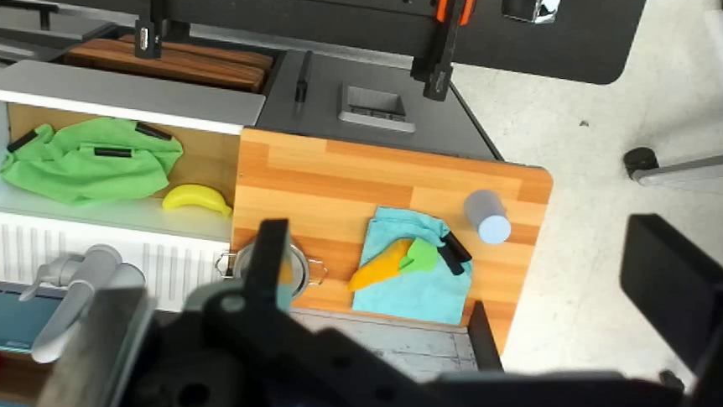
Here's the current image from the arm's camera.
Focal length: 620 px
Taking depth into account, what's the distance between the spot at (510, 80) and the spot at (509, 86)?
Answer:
Roughly 0.012 m.
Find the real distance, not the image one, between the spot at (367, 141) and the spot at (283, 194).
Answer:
Roughly 0.126 m.
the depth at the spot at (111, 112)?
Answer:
Roughly 0.759 m.
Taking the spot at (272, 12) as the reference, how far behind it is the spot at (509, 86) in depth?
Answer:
Roughly 0.712 m.
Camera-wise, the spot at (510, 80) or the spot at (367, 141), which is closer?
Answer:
The spot at (367, 141).
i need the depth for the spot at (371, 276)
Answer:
Roughly 0.785 m.
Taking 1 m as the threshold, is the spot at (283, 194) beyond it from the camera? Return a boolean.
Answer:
False
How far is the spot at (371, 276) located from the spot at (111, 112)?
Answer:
Roughly 0.386 m.
